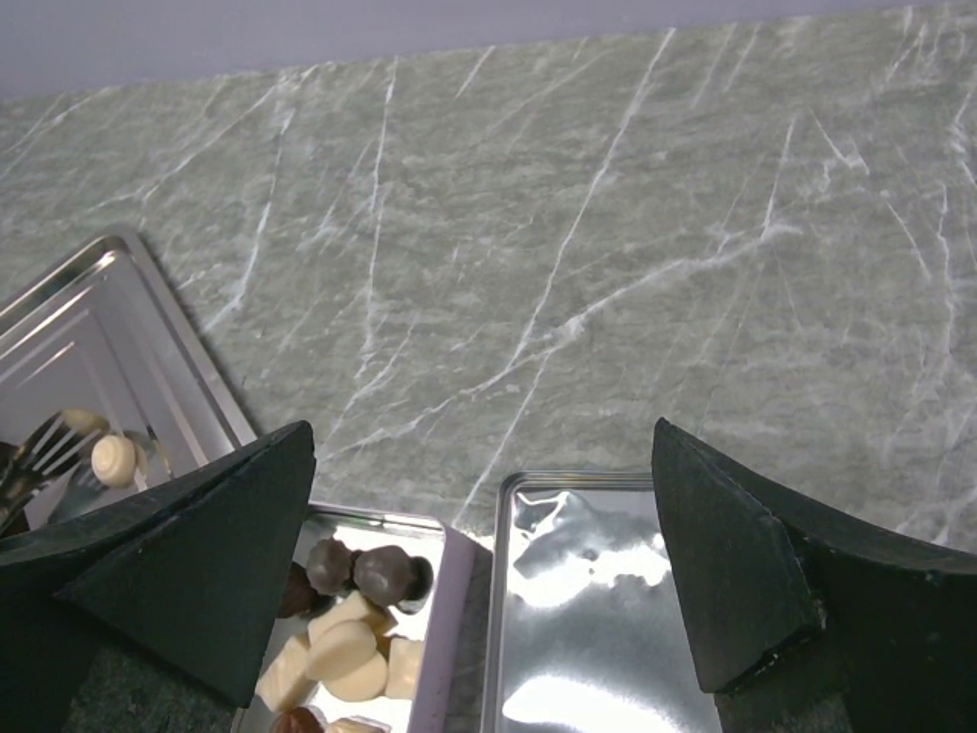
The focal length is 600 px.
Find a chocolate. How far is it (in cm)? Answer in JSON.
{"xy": [330, 558], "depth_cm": 32.4}
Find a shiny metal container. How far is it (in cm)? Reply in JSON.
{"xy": [588, 655], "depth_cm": 29.6}
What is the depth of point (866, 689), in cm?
6.4
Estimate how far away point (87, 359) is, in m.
0.474
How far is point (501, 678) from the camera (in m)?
0.302
